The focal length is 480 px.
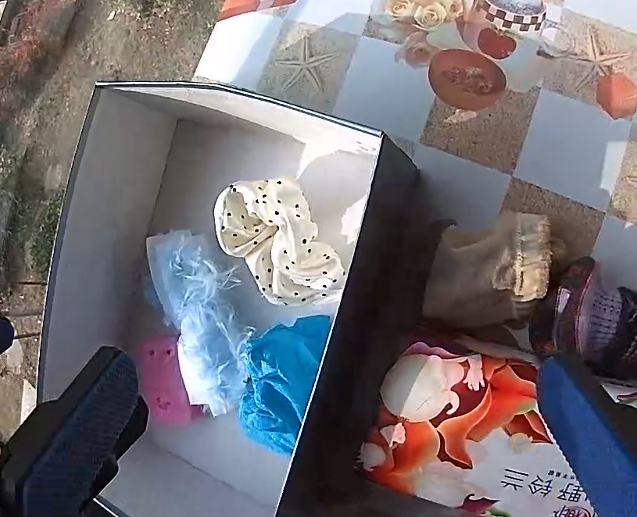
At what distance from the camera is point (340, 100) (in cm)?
32.4

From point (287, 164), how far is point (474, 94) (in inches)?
5.45

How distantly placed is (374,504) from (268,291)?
175 millimetres

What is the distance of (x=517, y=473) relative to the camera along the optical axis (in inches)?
8.76

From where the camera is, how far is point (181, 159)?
1.213 feet

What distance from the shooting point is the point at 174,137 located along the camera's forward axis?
37.2 centimetres

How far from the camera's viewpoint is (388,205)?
254 millimetres

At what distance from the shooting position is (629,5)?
0.244m

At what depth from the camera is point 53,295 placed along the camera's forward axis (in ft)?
0.985

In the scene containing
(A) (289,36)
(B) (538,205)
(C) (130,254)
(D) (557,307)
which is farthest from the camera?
(C) (130,254)

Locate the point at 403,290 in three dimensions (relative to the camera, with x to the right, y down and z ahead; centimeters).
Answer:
(5.5, 2.1, 30.7)

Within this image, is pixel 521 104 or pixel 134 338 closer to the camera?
pixel 521 104

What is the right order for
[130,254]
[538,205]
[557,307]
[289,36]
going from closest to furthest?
[557,307] < [538,205] < [289,36] < [130,254]

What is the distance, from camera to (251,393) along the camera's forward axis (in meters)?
0.294

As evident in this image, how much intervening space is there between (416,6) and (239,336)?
0.856 feet

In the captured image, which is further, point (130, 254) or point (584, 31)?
point (130, 254)

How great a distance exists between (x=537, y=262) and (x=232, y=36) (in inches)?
11.23

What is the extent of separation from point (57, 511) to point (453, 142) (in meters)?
0.290

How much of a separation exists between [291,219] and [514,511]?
0.211m

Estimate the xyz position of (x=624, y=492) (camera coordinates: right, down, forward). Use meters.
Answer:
(0.053, 0.043, 0.066)

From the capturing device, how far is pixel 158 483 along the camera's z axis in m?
0.335

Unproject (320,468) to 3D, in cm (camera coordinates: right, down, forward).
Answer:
(0.0, 13.7, 29.4)
